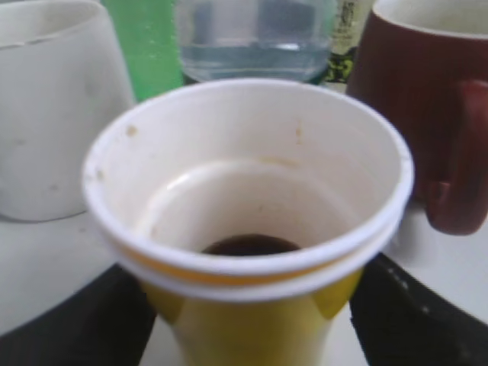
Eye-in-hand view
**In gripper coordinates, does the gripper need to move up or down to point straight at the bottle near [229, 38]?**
up

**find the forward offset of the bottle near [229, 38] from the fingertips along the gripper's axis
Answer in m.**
0.029 m

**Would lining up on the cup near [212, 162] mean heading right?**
no

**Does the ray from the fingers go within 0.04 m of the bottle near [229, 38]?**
no

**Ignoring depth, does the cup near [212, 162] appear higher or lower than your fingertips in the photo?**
higher

